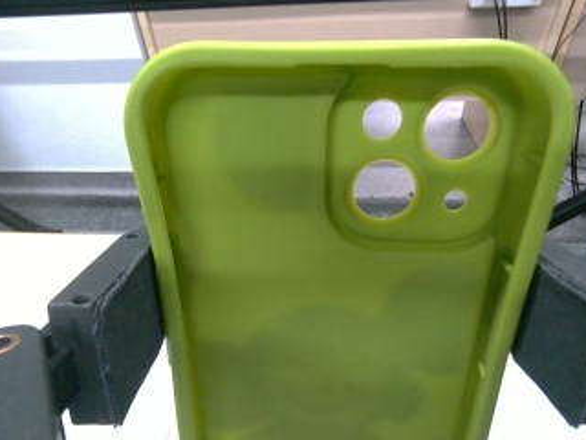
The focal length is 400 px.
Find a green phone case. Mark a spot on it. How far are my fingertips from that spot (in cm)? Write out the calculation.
Where the fingertips would meet: at (323, 249), depth: about 11.2 cm
Green phone case: at (345, 274), depth: about 8.3 cm
Ahead = object depth - fingertip depth = 8.3 - 11.2 = -2.9 cm
Right of the fingertips: about 0.2 cm
Down from the fingertips: about 0.3 cm
Straight-line distance = sqrt(ahead^2 + right^2 + down^2) = sqrt((-2.9)^2 + 0.2^2 + 0.3^2) = 2.9 cm
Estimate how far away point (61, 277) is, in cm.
34.1
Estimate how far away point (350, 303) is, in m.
0.085
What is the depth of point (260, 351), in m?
0.090
